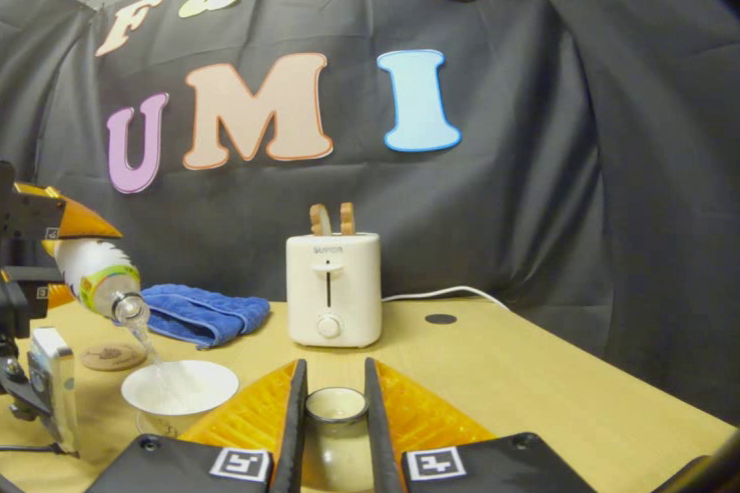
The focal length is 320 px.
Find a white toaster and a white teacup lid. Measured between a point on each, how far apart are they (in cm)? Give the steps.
White toaster: at (332, 285), depth ~ 43.4 cm
White teacup lid: at (336, 446), depth ~ 9.9 cm
Gap across the image ~ 1.6 cm
Depth gap = 43.4 - 9.9 = 33.5 cm
Straight-line distance = sqrt(gap across the image**2 + depth gap**2) = sqrt(1.6**2 + 33.5**2) = 33.5 cm
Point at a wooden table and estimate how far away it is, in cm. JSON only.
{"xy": [549, 395], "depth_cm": 23.3}
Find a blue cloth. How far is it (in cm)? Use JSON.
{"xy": [194, 313], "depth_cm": 48.9}
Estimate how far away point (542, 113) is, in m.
0.616
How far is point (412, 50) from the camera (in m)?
0.714
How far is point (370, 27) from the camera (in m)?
0.727
